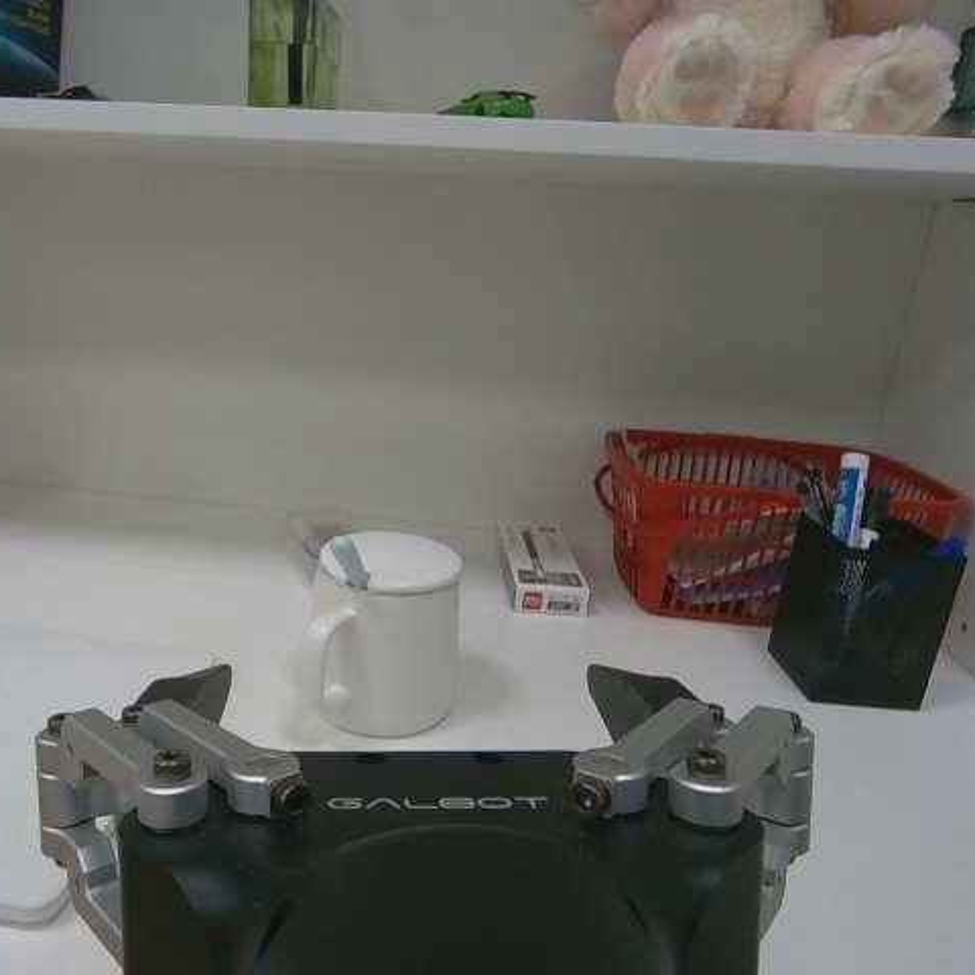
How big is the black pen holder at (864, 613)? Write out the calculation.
Real size ≈ 10.7 cm
Opposite edges: (843, 701), (881, 545)
Size in pixels = √((881 - 843)² + (701 - 545)²) = 161 px
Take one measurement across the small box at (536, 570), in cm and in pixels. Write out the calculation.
Real size ≈ 6.3 cm
Opposite edges: (502, 570), (579, 570)
Size in pixels = 579 - 502 = 77 px
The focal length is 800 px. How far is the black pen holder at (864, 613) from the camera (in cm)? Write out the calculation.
Depth = focal length · real size / size in pixels = 800 · 10.7 / 161 = 53.2 cm
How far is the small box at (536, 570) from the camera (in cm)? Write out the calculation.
Depth = focal length · real size / size in pixels = 800 · 6.3 / 77 = 65.5 cm
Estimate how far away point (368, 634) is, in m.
0.443
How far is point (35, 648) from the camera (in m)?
0.509
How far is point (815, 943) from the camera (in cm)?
34.1
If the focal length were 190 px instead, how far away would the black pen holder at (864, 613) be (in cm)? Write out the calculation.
Depth = focal length · real size / size in pixels = 190 · 10.7 / 161 = 12.6 cm
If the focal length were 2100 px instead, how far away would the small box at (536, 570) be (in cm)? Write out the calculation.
Depth = focal length · real size / size in pixels = 2100 · 6.3 / 77 = 171.8 cm
